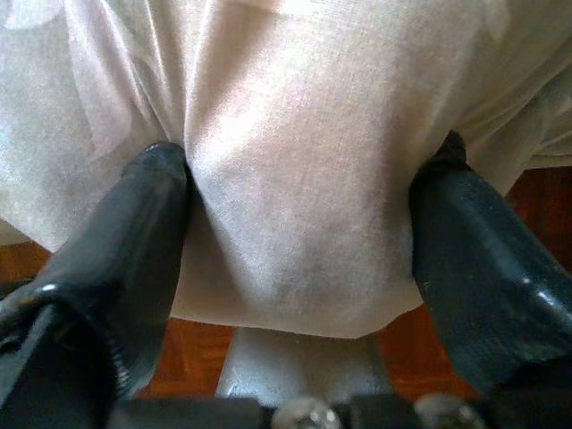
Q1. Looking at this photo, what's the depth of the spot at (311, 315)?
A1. Approximately 9 centimetres.

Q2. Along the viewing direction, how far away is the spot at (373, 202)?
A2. Approximately 7 centimetres.

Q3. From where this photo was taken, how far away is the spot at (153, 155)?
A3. Approximately 8 centimetres.

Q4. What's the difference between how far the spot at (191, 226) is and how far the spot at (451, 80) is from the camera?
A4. Approximately 2 centimetres.

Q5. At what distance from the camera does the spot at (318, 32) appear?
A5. Approximately 6 centimetres.

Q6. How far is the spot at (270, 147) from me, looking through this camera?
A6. Approximately 7 centimetres.

